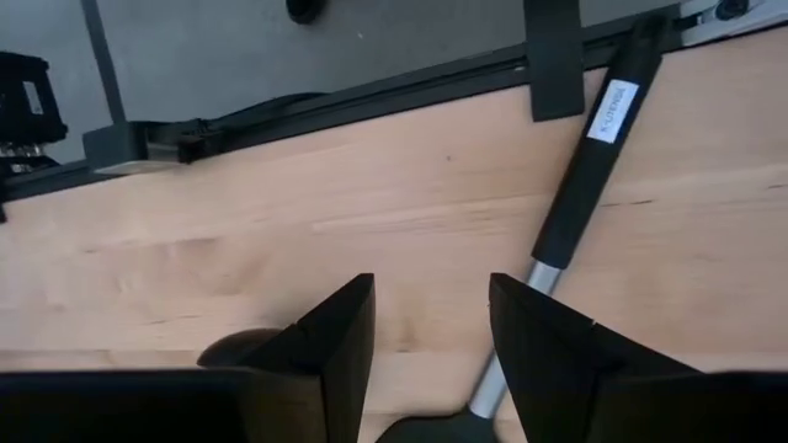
Measure how far the silver shaft at column 494, row 384 is from the gripper's fingertips. Answer: 0.164 m from the fingertips.
